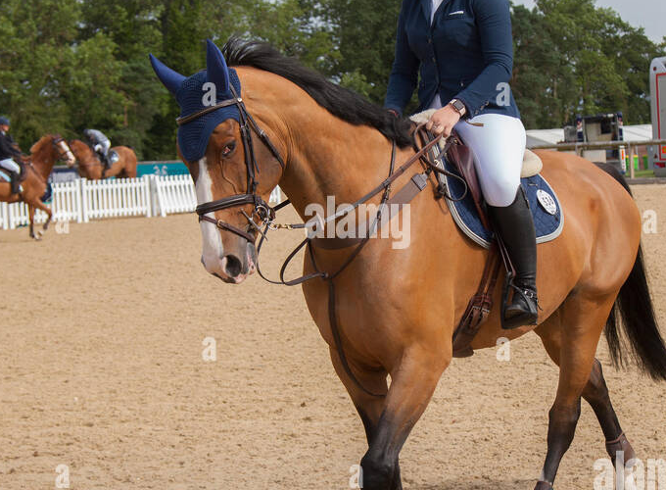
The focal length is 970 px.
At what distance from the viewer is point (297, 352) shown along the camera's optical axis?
35.1 feet

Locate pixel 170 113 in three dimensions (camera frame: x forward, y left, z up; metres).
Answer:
(71.01, 11.76, 9.56)

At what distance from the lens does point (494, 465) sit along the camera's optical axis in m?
6.52

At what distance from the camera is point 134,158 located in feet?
127

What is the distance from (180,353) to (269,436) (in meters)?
3.56

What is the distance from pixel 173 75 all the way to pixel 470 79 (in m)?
1.73

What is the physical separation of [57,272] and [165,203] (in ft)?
58.0

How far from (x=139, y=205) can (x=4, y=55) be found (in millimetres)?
32444

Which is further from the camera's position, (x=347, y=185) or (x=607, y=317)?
(x=607, y=317)

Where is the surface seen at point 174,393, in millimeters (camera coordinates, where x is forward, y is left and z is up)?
(9080, 1478, -1389)

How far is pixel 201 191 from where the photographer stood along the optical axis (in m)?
3.81

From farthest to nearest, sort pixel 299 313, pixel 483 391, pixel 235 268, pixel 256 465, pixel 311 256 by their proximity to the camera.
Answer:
pixel 299 313 > pixel 483 391 > pixel 256 465 > pixel 311 256 > pixel 235 268

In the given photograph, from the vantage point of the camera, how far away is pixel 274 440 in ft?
24.4

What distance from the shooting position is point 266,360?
10.3 m

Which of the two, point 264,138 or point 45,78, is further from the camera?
point 45,78

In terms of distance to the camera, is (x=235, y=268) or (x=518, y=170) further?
(x=518, y=170)

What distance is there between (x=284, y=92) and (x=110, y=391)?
5.79 meters

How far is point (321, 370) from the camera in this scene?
982 centimetres

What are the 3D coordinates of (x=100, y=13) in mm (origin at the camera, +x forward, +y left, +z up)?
(73850, 17477, 17407)

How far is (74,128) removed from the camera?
66.2 metres

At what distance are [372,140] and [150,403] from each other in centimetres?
500

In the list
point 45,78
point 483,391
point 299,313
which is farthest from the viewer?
point 45,78

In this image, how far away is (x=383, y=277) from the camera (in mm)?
4279
